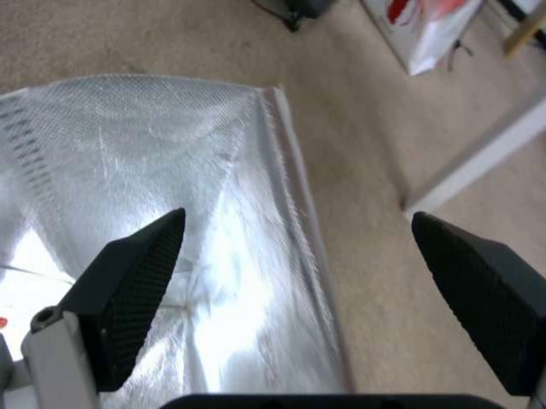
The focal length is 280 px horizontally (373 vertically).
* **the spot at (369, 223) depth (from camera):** 21.1 inches
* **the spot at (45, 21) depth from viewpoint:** 16.9 inches
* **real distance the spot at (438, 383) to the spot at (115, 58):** 26.4 inches
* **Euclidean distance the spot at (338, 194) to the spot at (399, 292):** 6.8 inches
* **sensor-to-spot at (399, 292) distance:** 19.4 inches
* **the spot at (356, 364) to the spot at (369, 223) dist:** 8.3 inches
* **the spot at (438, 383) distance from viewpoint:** 17.6 inches
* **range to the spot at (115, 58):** 17.9 inches
